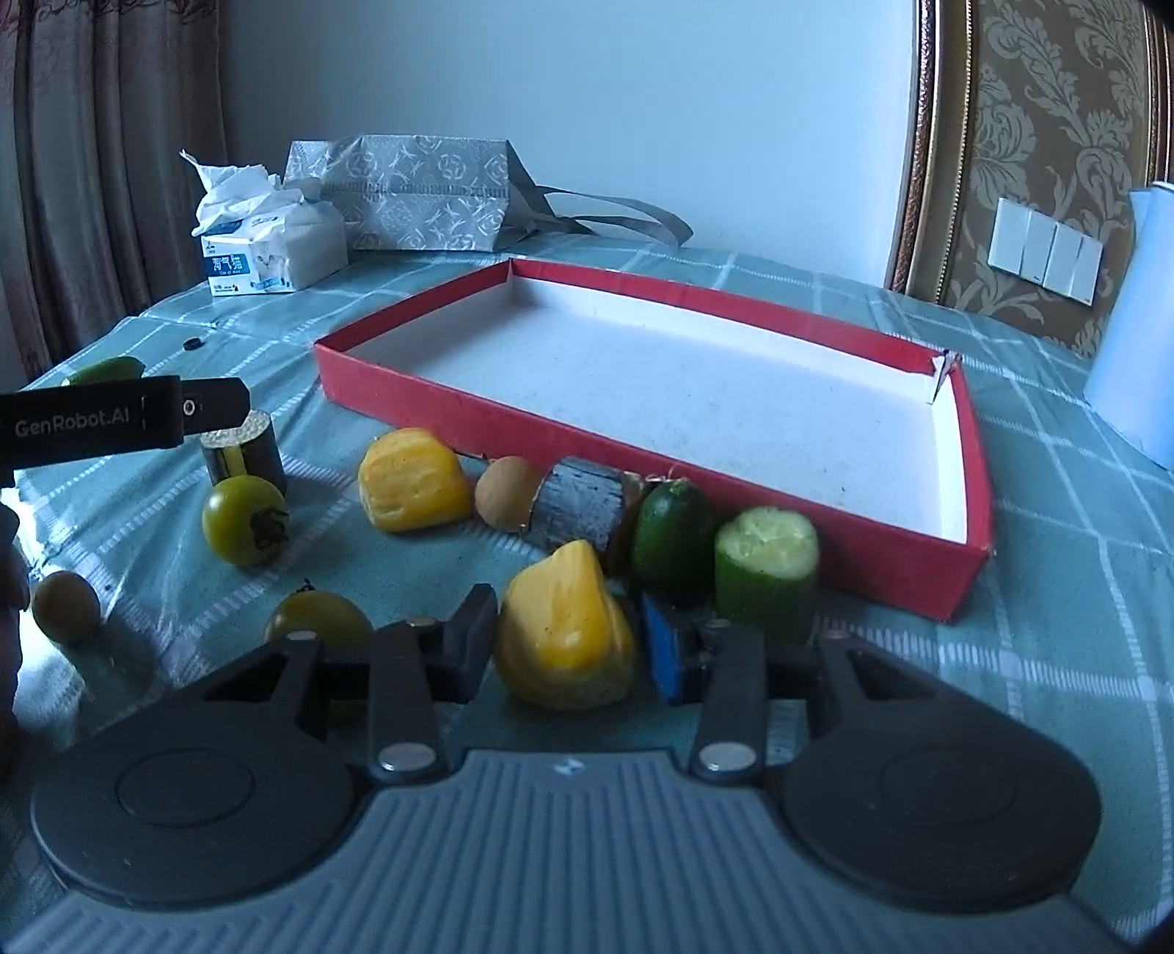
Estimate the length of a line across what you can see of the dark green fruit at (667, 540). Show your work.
True span ≈ 2.5 cm
Endpoints: (632, 536), (714, 547)
Apparent span = √((714 − 632)² + (547 − 536)²) = 83 px
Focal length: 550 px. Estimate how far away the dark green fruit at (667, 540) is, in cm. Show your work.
Depth = focal length × true span ÷ apparent span = 550 × 2.5 ÷ 83 = 16.6 cm
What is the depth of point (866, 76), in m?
0.480
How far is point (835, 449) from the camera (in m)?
0.242
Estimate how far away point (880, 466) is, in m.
0.231
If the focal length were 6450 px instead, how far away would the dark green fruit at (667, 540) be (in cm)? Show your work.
Depth = focal length × true span ÷ apparent span = 6450 × 2.5 ÷ 83 = 194.3 cm
